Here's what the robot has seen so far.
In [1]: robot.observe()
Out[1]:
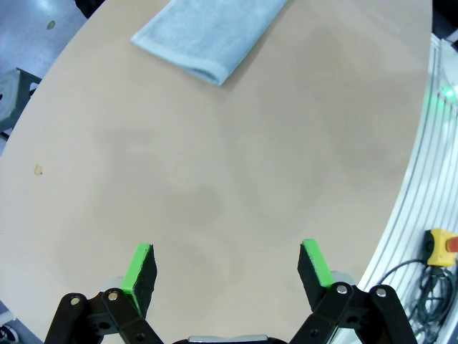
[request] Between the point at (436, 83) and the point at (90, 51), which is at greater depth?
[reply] point at (436, 83)
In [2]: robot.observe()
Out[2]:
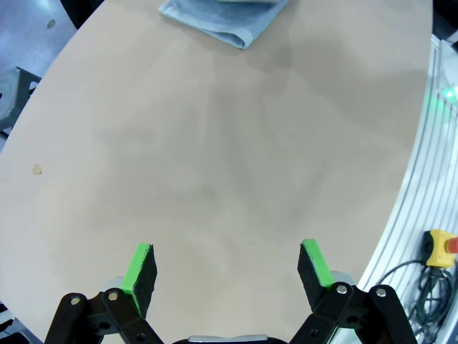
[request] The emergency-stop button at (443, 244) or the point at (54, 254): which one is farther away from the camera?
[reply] emergency-stop button at (443, 244)
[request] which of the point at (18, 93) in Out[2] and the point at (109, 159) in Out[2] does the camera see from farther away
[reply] point at (18, 93) in Out[2]
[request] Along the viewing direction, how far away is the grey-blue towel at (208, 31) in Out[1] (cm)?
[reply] 35.5
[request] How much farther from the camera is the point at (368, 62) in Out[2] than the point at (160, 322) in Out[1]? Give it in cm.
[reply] 6.0
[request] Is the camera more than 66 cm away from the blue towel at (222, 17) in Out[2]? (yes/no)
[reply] no
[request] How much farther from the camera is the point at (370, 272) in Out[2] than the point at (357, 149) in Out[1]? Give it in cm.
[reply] 11.1
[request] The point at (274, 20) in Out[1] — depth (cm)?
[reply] 36.5
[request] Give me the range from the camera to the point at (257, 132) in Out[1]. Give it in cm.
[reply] 33.8
